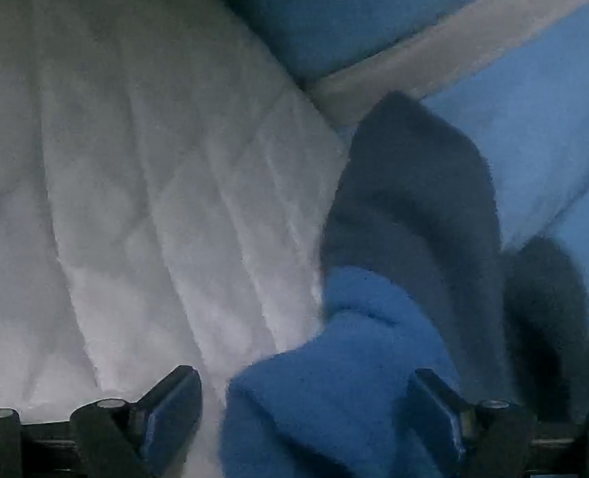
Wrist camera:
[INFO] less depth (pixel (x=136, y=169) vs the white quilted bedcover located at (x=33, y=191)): the white quilted bedcover located at (x=33, y=191)
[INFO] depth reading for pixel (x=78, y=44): 201 millimeters
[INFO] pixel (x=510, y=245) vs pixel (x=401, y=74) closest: pixel (x=401, y=74)
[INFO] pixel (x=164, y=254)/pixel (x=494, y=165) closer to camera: pixel (x=164, y=254)
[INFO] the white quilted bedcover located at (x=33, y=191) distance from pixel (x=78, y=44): 86 millimeters
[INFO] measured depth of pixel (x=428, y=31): 289 millimeters
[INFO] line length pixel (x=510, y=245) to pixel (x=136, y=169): 295 millimeters
